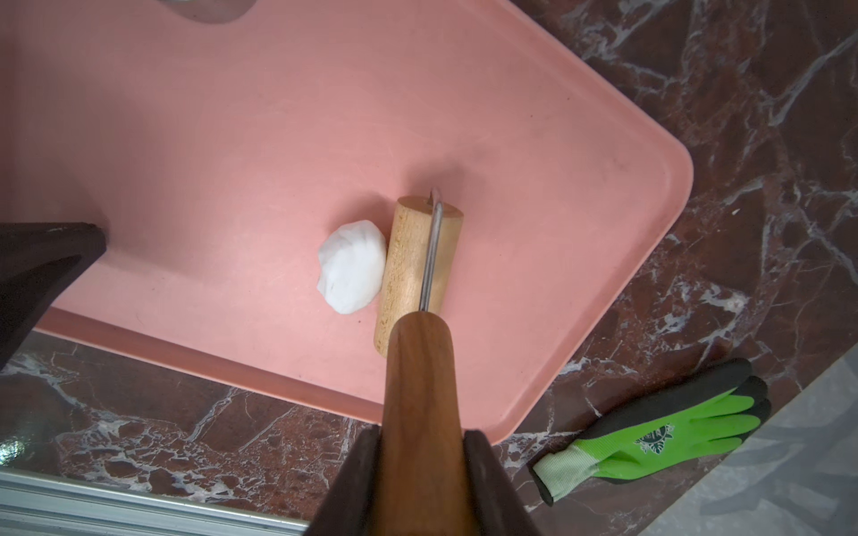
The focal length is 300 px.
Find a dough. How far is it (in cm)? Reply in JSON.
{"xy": [352, 266], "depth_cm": 17.5}
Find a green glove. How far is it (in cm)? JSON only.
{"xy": [674, 427], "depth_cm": 29.8}
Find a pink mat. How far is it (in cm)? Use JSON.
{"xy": [185, 138], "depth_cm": 16.4}
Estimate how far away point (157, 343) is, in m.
0.21
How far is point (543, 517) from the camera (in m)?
0.36
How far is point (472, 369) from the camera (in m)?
0.25
